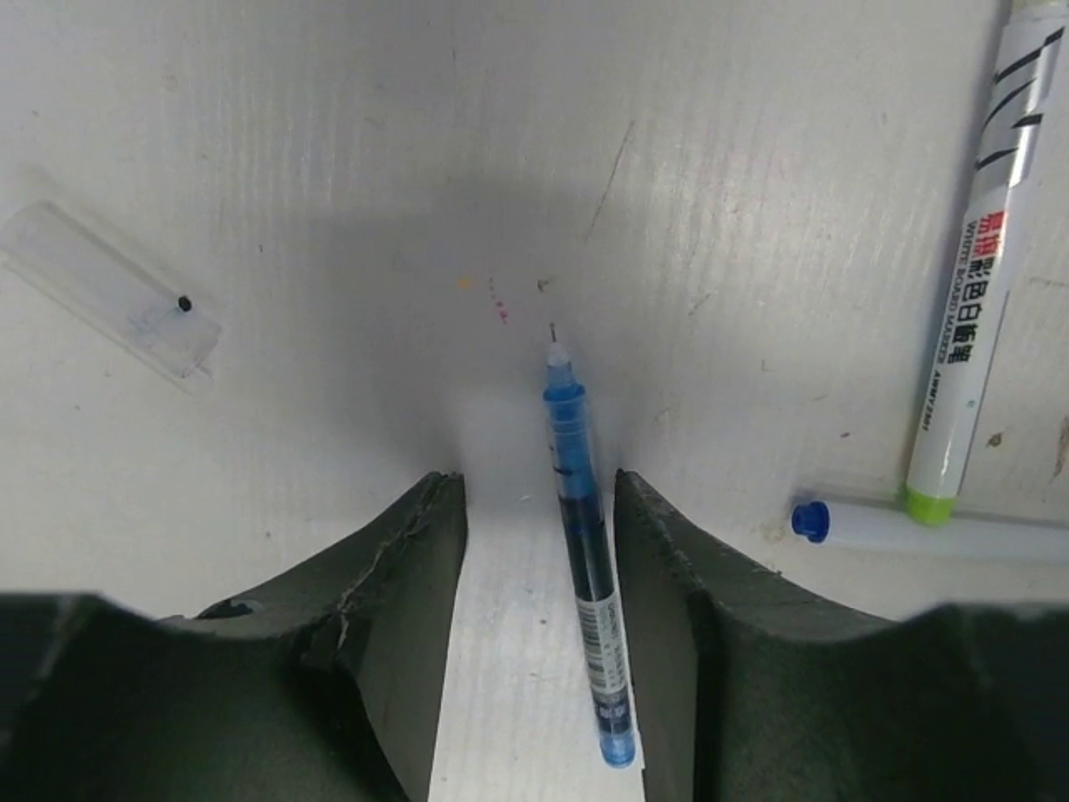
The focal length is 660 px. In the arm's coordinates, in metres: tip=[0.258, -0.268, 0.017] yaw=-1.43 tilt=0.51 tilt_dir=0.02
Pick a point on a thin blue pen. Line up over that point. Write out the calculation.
Thin blue pen: pixel (565, 396)
Spot straight below the gripper: (535, 481)
Offset right in the image ≈ 0.006 m
Offset up in the image ≈ 0.022 m
Image right, in the arm's axes = (cos(yaw), sin(yaw)) = (cos(-1.43), sin(-1.43)) = (0.140, -0.990)
Image up, in the arm's axes = (-sin(yaw), cos(yaw)) = (0.990, 0.140)
Move = offset right · image right + offset up · image up = 0.006 · (0.140, -0.990) + 0.022 · (0.990, 0.140) = (0.023, -0.003) m
New position = tip + move = (0.258, -0.268) + (0.023, -0.003) = (0.281, -0.271) m
Length of the move = √(0.023² + (-0.003)²) = 0.023 m
Already lined up (within 0.02 m)? 0.023 ≥ 0.02, so no
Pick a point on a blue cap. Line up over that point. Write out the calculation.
Blue cap: pixel (810, 518)
Spot straight below the gripper: (535, 481)
Offset right in the image ≈ 0.064 m
Offset up in the image ≈ -0.007 m
Image right, in the arm's axes = (cos(yaw), sin(yaw)) = (cos(-1.43), sin(-1.43)) = (0.140, -0.990)
Image up, in the arm's axes = (-sin(yaw), cos(yaw)) = (0.990, 0.140)
Move = offset right · image right + offset up · image up = 0.064 · (0.140, -0.990) + (-0.007) · (0.990, 0.140) = (0.002, -0.064) m
New position = tip + move = (0.258, -0.268) + (0.002, -0.064) = (0.260, -0.332) m
Length of the move = √(0.002² + (-0.064)²) = 0.064 m
Already lined up (within 0.02 m)? 0.064 ≥ 0.02, so no
